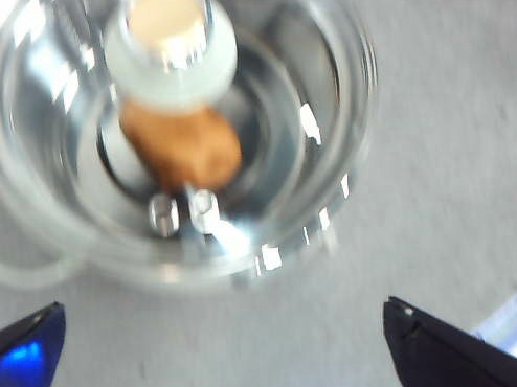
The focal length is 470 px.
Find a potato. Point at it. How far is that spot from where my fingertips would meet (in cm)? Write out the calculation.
Where the fingertips would meet: at (225, 315), depth ≈ 13.3 cm
Potato: at (180, 146), depth ≈ 31.4 cm
Ahead = object depth - fingertip depth = 31.4 - 13.3 = 18.1 cm
Right of the fingertips ≈ -3.0 cm
Down from the fingertips ≈ -7.5 cm
Straight-line distance = sqrt(ahead^2 + right^2 + down^2) = sqrt(18.1^2 + (-3.0)^2 + (-7.5)^2) = 19.8 cm
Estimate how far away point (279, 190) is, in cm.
36.8
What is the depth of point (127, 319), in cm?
40.0
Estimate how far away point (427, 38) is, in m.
0.454
